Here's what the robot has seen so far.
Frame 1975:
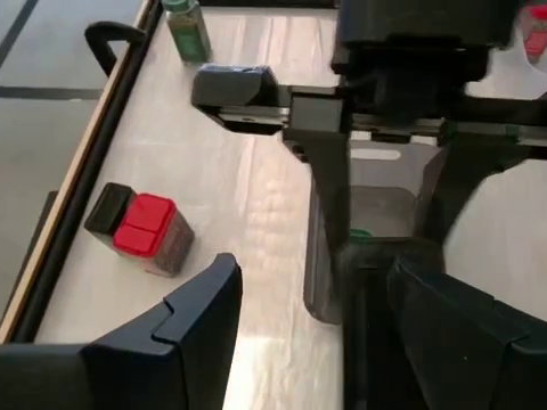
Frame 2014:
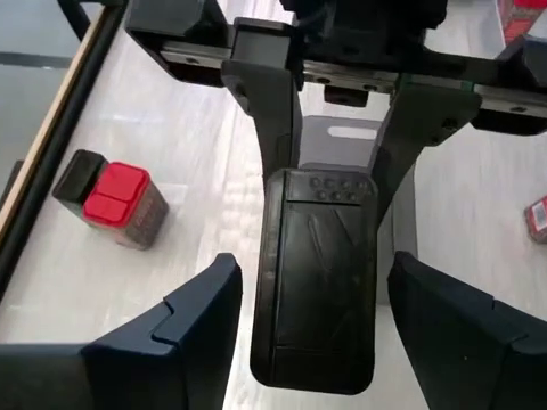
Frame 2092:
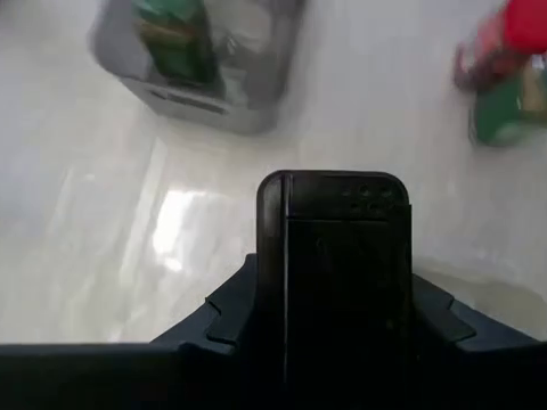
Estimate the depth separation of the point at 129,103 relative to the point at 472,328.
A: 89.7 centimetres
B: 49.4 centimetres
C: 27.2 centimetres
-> C
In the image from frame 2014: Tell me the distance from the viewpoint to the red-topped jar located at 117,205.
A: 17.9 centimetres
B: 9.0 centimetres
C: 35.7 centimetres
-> C
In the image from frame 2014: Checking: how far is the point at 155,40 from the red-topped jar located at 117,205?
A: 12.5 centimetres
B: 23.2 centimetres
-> B
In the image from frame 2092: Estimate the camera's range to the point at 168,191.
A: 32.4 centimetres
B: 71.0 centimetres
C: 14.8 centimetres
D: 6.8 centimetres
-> A
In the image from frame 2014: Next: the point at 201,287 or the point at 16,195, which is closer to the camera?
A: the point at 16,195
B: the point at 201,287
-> B
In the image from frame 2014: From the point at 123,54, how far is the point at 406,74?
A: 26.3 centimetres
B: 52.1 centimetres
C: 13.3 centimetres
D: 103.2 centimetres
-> B
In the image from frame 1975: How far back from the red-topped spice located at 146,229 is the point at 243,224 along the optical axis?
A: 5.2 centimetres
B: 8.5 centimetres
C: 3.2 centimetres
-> B
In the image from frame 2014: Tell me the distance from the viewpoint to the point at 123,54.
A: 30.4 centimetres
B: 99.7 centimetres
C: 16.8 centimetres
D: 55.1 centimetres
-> D
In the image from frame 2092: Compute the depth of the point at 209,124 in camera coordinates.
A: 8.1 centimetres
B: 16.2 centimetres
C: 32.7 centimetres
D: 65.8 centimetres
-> C
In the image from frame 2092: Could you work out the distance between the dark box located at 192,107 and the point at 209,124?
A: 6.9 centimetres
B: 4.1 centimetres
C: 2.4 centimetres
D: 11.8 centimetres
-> B
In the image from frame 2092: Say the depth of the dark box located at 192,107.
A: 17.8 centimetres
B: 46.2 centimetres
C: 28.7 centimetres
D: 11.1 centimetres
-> C
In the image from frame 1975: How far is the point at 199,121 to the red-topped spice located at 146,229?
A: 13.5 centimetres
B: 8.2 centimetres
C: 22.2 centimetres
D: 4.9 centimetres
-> C
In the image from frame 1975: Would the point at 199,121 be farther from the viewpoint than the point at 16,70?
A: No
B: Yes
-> A
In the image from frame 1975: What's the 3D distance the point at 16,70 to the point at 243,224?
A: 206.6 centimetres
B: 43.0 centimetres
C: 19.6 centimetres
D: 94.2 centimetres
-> A
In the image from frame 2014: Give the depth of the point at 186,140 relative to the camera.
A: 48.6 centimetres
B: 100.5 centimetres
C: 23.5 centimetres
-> A
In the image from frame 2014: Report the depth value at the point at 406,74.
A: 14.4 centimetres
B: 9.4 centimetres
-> A
